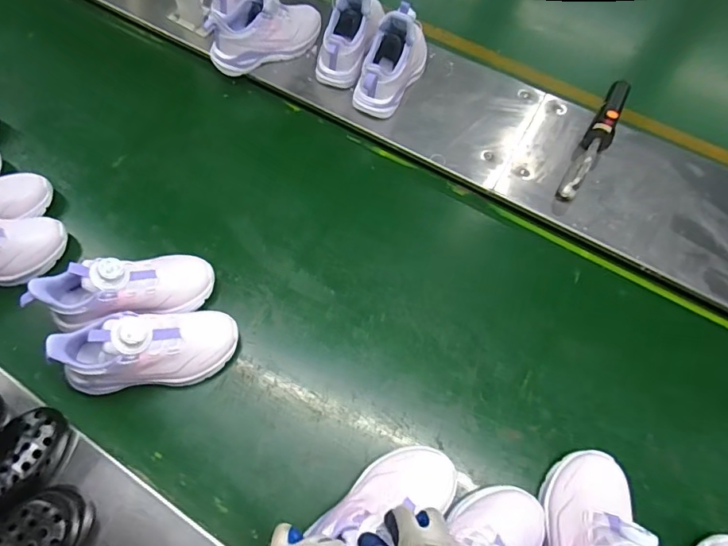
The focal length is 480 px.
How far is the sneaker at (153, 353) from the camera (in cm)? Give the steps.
Edge pixels: (46, 357), (239, 336)
True size parallel to the image plane: about 22.9 cm
Size in the image = sqrt((239 - 46)^2 + (357 - 336)^2) = 194 px
Distance from the camera = focal length * true size / size in the image = 480 * 22.9 / 194 = 56.7 cm
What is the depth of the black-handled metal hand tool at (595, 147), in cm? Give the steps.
Edge pixels: (629, 82), (562, 201)
True size parallel to the image plane: about 20.8 cm
Size in the image = sqrt((629 - 562)^2 + (201 - 82)^2) = 137 px
Distance from the camera = focal length * true size / size in the image = 480 * 20.8 / 137 = 72.9 cm
